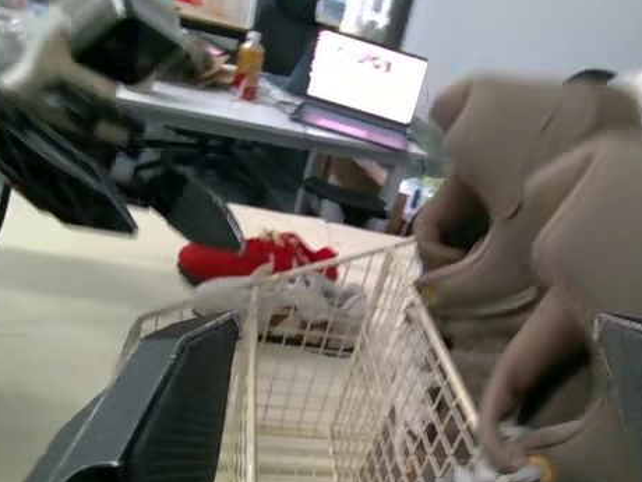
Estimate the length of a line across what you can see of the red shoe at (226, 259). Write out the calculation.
True size ≈ 13.0 cm
Edges: (178, 267), (308, 246)
Size in pixels = √((308 - 178)² + (267 - 246)²) = 132 px
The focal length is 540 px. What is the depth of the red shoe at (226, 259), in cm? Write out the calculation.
Distance = focal length · true size / size in pixels = 540 · 13.0 / 132 = 53.2 cm
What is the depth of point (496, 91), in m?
0.206
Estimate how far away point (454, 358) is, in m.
0.241
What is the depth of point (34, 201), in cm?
24.9
